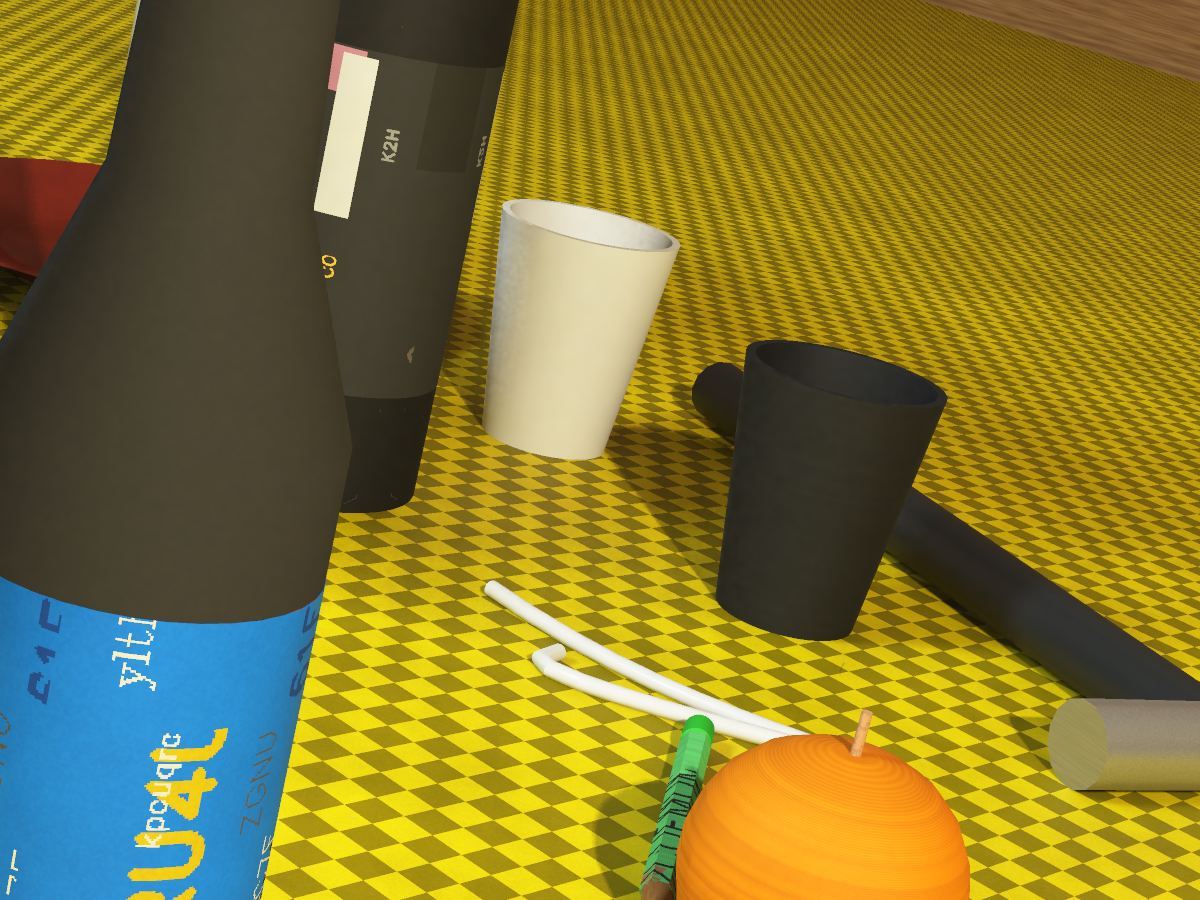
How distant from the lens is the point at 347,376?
0.76m

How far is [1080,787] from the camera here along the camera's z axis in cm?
68.5

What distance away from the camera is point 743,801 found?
1.666 feet

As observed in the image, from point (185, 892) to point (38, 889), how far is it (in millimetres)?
23

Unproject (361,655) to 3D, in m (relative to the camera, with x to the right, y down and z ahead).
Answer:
(-0.067, 0.058, 0.666)

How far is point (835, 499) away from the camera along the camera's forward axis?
0.74 metres

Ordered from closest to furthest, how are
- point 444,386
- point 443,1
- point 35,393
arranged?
point 35,393, point 443,1, point 444,386

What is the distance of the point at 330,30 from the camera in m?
0.36

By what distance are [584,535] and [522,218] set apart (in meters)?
0.15

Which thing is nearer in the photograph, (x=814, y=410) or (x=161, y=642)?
(x=161, y=642)

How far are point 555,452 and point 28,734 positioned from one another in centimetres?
53.2

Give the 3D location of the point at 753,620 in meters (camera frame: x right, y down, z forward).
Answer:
(0.049, 0.055, 0.761)

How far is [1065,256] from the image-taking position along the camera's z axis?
1.60m

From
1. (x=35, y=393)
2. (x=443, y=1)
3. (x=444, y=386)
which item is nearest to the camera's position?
(x=35, y=393)

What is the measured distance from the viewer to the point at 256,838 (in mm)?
388

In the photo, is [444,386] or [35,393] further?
[444,386]

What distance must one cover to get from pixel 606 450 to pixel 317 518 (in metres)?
0.55

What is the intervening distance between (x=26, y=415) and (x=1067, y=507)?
2.268ft

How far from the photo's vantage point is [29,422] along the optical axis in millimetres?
355

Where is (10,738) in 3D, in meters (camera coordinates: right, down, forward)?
(-0.091, 0.044, 0.365)

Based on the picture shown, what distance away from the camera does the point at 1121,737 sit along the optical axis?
0.68m

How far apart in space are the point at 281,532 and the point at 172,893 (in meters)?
0.06
